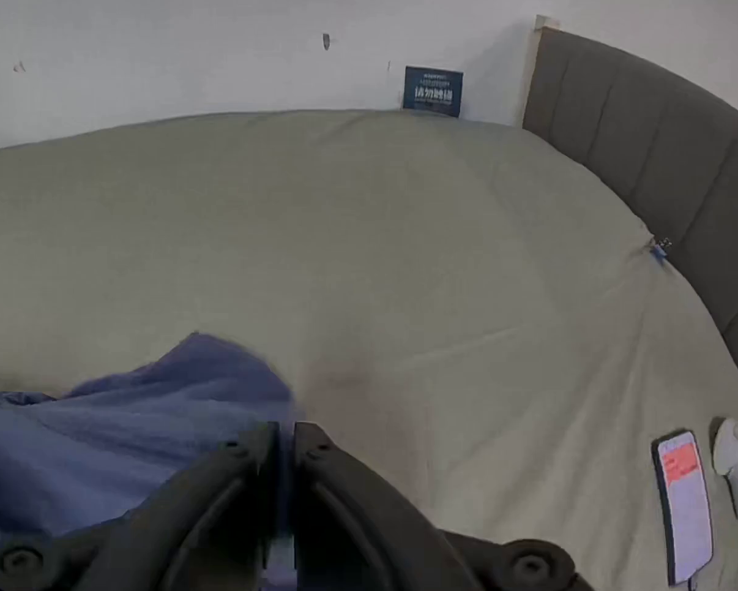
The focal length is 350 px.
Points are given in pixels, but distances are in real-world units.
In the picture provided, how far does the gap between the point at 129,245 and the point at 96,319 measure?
0.131 metres

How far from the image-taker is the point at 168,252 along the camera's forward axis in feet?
1.225

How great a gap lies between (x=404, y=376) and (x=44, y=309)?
0.405 metres

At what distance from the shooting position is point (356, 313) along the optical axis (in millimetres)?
348

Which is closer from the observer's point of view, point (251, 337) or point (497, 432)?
point (497, 432)

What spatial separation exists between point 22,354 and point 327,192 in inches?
18.10

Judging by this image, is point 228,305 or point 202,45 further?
point 202,45

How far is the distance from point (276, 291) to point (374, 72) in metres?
0.775

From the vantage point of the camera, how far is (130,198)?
1.484ft

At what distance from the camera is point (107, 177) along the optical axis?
49.7 centimetres

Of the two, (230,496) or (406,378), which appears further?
(406,378)

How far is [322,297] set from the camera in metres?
0.356

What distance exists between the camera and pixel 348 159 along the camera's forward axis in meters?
0.593

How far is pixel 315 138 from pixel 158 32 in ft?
1.833

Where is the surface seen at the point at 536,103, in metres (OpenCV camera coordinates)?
(0.485, -0.498, 0.798)

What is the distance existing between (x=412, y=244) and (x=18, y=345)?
0.487 meters

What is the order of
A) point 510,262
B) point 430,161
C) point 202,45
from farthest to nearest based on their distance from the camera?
1. point 202,45
2. point 430,161
3. point 510,262

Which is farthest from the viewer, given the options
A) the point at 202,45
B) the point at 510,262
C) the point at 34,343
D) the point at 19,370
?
the point at 202,45

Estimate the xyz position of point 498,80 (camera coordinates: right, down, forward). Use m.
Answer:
(0.421, -0.618, 0.880)

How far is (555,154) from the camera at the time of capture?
704mm

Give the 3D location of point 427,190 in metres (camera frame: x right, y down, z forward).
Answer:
(0.097, -0.163, 0.535)

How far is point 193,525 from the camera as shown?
0.055m

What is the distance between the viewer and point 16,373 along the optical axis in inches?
8.63
